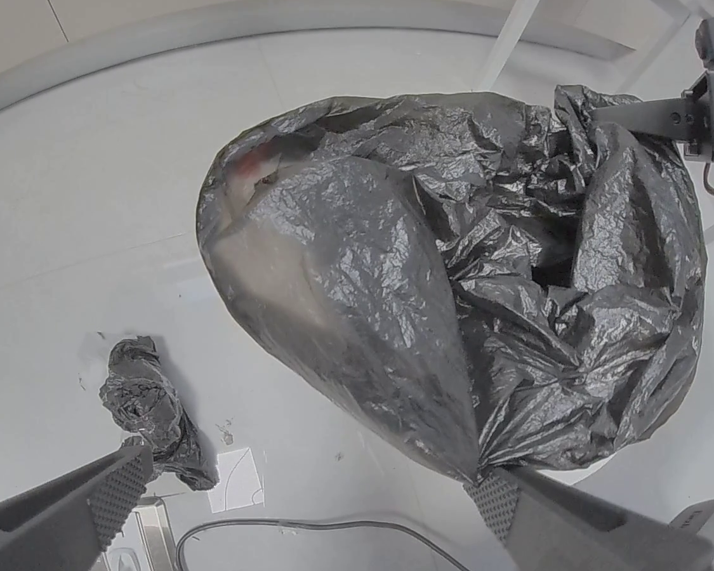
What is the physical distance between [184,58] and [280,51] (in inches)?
7.76

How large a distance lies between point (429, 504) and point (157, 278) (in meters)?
0.434

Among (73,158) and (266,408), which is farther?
(73,158)

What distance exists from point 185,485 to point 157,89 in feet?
2.114

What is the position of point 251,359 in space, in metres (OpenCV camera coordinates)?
(-0.120, 0.086, 0.359)

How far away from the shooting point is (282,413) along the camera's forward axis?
0.345m

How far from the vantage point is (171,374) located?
0.331m

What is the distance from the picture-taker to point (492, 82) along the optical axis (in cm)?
59.2

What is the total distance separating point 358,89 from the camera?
0.562m

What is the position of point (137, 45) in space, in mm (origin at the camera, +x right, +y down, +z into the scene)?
(-410, -483, 467)

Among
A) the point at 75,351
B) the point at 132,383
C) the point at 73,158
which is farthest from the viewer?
the point at 73,158

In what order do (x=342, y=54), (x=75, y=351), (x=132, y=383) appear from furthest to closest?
(x=342, y=54) > (x=75, y=351) > (x=132, y=383)

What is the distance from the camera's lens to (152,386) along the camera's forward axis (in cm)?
26.6

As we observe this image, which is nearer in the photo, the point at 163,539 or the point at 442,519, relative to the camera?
the point at 163,539

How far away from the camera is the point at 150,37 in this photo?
1.503ft

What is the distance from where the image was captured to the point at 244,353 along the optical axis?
1.178 feet

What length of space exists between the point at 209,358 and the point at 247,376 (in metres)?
0.049

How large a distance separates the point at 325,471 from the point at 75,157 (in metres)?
0.606

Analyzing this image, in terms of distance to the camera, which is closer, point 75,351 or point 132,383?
point 132,383

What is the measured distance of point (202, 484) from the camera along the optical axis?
0.281m

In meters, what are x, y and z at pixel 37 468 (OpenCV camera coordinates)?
(-0.378, 0.228, 0.246)

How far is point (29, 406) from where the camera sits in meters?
0.269

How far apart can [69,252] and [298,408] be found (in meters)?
0.381
